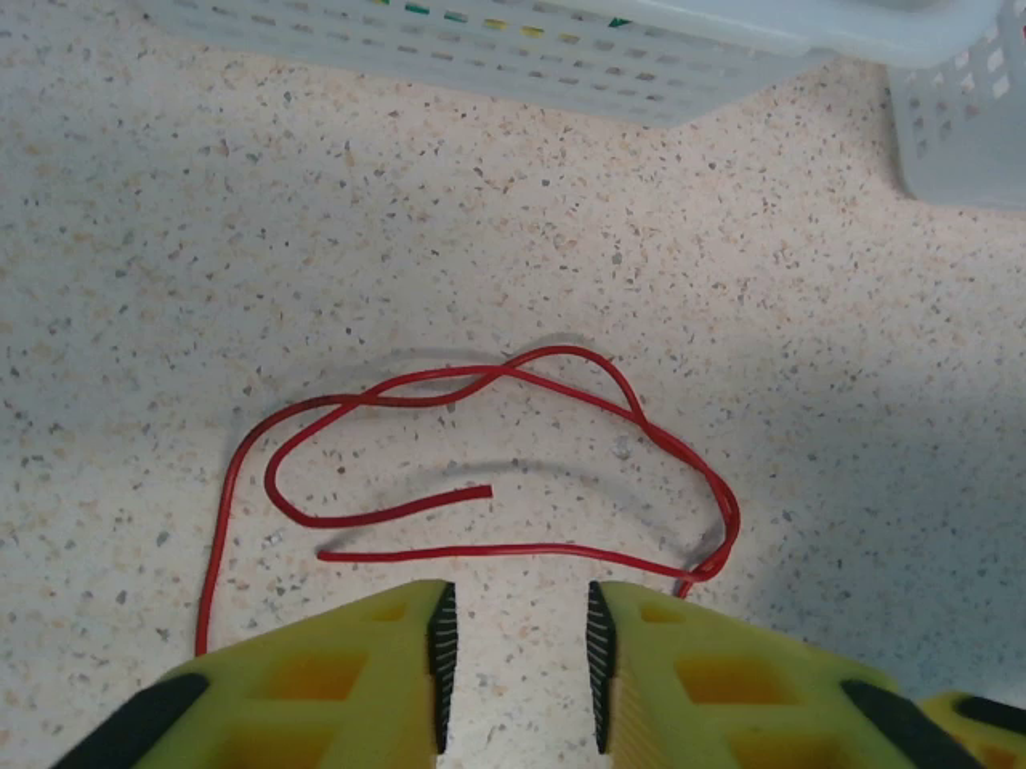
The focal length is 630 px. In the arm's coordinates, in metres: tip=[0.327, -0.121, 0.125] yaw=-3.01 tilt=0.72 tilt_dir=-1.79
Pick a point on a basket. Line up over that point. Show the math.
Basket: at (959, 111)
Going straight down, the gripper lands at: (420, 557)
Gap right in the picture ≈ 0.193 m
Gap up in the picture ≈ 0.164 m
Picture right, in the arm's axes = (cos(yaw), sin(yaw)) = (cos(-3.01), sin(-3.01)) = (-0.991, -0.131)
Picture up, in the arm's axes = (-sin(yaw), cos(yaw)) = (0.131, -0.991)
Move = gap right · picture right + gap up · picture up = 0.193 · (-0.991, -0.131) + 0.164 · (0.131, -0.991) = (-0.170, -0.188) m
New position = tip + move = (0.327, -0.121) + (-0.170, -0.188) = (0.157, -0.309) m
Distance to move = √((-0.170)² + (-0.188)²) = 0.253 m
Lined up before the move (within 0.02 m)? 0.253 ≥ 0.02, so no
